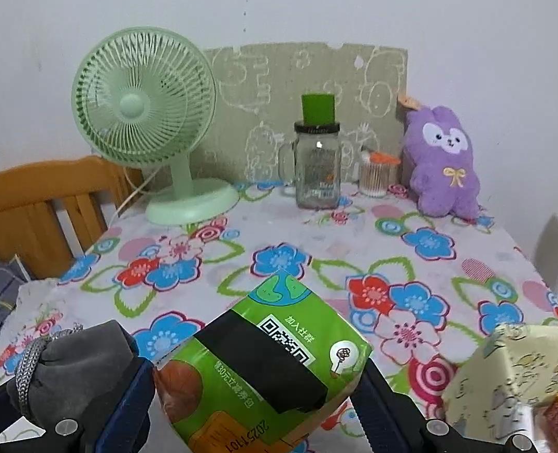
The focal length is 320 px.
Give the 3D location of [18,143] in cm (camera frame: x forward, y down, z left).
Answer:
(62.1, -26.0, 67.2)

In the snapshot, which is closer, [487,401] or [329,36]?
[487,401]

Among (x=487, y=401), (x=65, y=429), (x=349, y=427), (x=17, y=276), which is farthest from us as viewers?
(x=17, y=276)

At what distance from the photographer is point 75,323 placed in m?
0.307

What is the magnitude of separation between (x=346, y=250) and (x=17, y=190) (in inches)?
33.20

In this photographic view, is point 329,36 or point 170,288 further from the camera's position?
point 329,36

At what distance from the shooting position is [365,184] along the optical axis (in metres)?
0.576

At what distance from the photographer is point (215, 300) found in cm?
34.0

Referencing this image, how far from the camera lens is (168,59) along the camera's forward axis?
1.177 ft

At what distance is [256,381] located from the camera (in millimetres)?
92

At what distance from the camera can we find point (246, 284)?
36.3cm

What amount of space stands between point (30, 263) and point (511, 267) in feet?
3.869

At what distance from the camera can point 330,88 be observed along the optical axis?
0.568m

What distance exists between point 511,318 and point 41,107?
97.2cm

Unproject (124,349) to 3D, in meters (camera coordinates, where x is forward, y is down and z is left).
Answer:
(0.104, 0.045, 0.058)

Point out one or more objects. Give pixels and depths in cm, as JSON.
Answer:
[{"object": "green packet", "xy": [270, 386], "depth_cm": 9.0}, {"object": "box", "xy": [488, 381], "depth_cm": 14.1}]

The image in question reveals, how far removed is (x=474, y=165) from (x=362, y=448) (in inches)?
24.70

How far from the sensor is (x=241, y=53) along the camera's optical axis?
545 millimetres
